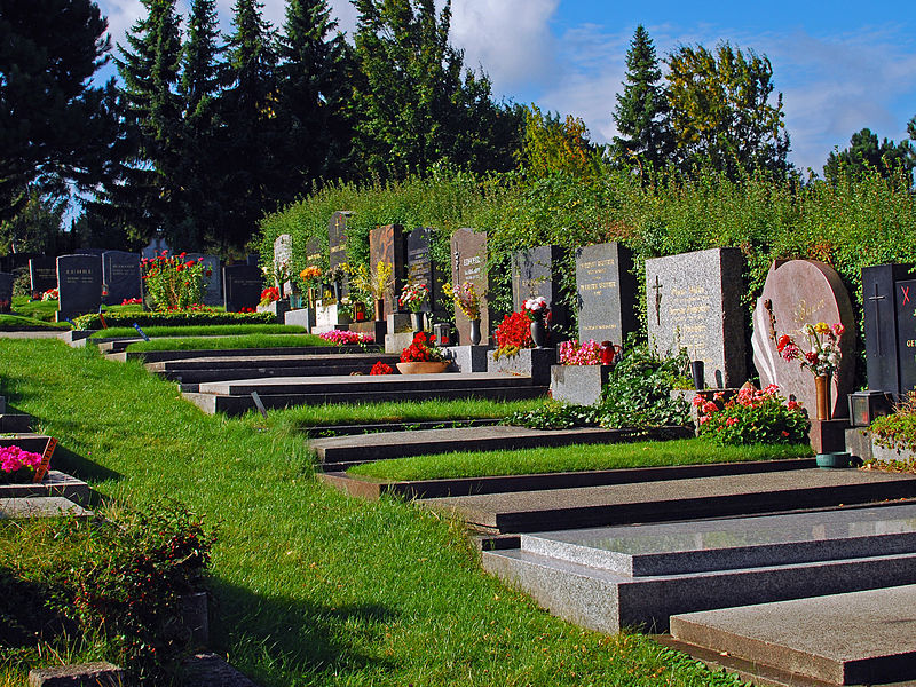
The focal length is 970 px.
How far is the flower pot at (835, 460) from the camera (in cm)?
944.5
